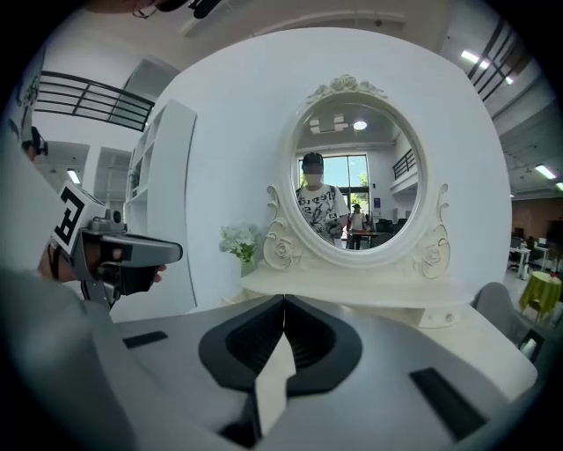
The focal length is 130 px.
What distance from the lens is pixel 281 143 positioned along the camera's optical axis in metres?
0.439

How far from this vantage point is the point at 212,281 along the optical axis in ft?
2.346

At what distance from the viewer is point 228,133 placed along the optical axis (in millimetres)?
606

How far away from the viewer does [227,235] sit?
425mm

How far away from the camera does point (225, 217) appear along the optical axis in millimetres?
635

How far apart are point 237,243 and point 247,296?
18.1cm

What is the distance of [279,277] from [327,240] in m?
0.206

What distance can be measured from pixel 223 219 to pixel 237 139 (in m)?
0.417

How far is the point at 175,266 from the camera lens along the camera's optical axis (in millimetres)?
709

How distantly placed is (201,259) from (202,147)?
706 mm

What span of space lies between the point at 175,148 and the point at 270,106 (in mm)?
673

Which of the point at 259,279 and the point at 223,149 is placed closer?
the point at 259,279

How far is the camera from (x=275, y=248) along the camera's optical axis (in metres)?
0.463

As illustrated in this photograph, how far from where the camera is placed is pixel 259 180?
547mm

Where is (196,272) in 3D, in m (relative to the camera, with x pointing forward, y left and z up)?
(0.773, 0.572, -0.289)

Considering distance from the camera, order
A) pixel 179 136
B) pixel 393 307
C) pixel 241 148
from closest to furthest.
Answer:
1. pixel 393 307
2. pixel 241 148
3. pixel 179 136

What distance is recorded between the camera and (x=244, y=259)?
0.472m

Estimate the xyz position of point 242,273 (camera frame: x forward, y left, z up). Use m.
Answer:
(0.503, 0.161, -0.177)

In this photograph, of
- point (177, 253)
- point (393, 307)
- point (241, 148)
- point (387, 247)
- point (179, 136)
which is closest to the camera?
point (177, 253)

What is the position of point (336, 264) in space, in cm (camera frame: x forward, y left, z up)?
(39.4, -16.9, -11.2)

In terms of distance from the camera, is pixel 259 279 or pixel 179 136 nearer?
pixel 259 279

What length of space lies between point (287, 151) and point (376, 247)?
1.449 ft
